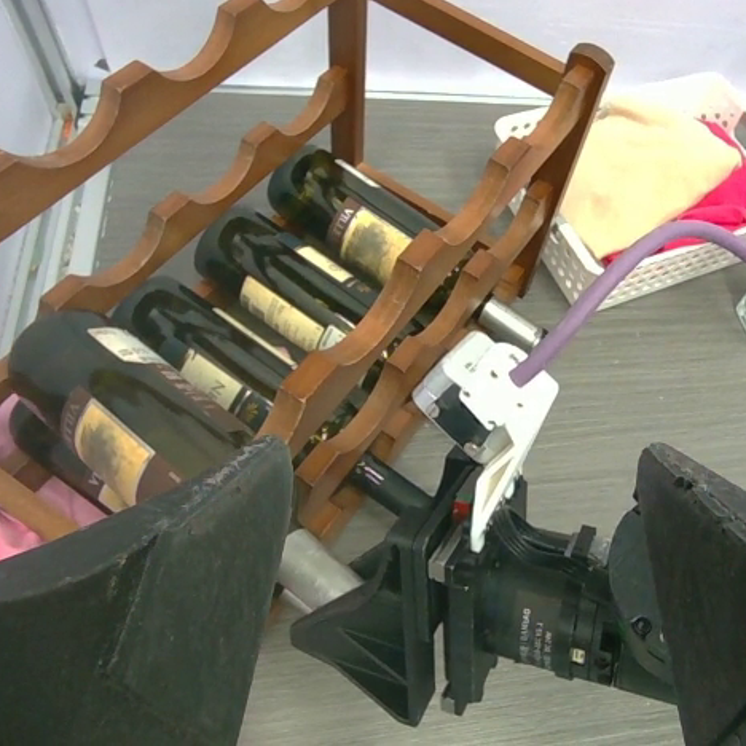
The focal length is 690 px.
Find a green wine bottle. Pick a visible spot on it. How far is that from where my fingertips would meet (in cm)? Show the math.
Where the fingertips would meet: at (461, 450), depth ≈ 14.9 cm
Green wine bottle: at (147, 431), depth ≈ 36.8 cm
Ahead = object depth - fingertip depth = 36.8 - 14.9 = 21.9 cm
Right of the fingertips ≈ -17.2 cm
Down from the fingertips ≈ 1.6 cm
Distance = √(ahead² + right² + down²) = √(21.9² + (-17.2)² + 1.6²) = 27.9 cm
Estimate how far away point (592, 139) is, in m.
0.692
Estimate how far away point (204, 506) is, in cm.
10.3
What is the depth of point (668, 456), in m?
0.128
